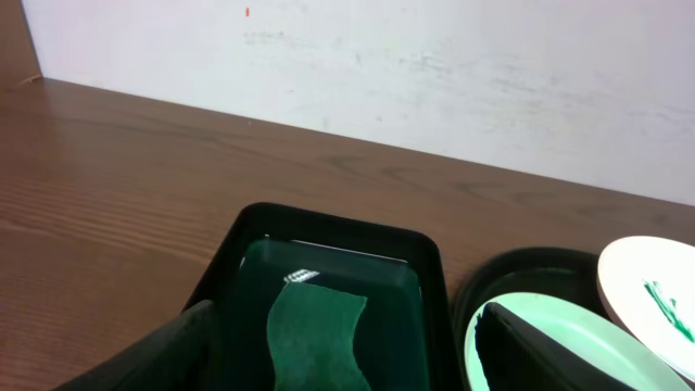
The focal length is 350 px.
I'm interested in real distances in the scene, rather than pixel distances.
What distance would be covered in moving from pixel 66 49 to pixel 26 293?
18.90 inches

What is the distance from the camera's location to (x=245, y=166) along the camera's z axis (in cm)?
47.2

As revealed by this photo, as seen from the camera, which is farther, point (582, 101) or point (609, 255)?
point (582, 101)

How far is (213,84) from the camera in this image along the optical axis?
57.5cm

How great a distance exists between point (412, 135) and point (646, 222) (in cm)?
39.2

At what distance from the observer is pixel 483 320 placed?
0.289 feet

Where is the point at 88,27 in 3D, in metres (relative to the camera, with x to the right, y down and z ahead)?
(-0.406, -0.262, 0.541)

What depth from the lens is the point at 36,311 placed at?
9.94 inches

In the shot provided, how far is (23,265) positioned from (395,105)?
19.31 inches

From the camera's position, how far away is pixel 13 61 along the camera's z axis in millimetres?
547

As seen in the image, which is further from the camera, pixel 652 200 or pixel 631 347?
pixel 652 200

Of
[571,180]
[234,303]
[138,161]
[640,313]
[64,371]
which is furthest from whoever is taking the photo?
[571,180]

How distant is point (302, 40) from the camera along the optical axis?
1.734 ft

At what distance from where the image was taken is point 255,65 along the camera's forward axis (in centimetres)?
55.3

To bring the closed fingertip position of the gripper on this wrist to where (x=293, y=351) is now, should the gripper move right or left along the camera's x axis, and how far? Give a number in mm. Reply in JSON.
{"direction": "left", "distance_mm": 36}

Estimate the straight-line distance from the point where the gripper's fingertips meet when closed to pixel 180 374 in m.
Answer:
0.042

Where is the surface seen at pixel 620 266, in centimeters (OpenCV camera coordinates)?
(29.2, 7.6, 37.6)

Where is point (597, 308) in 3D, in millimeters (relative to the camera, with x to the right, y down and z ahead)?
(251, 114, 354)

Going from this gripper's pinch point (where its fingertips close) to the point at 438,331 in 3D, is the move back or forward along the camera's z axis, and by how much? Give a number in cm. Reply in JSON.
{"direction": "forward", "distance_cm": 18.6}

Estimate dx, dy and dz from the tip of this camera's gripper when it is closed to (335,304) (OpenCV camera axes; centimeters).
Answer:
(-1.1, 4.8, 17.0)

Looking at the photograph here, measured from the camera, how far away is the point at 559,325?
0.317m

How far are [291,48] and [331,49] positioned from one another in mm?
62

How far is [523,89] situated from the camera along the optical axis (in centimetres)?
54.7

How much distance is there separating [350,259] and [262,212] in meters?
0.098

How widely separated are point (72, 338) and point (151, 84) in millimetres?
467

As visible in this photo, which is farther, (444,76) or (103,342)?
(444,76)

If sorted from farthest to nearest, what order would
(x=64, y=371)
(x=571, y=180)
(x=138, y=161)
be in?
(x=571, y=180)
(x=138, y=161)
(x=64, y=371)
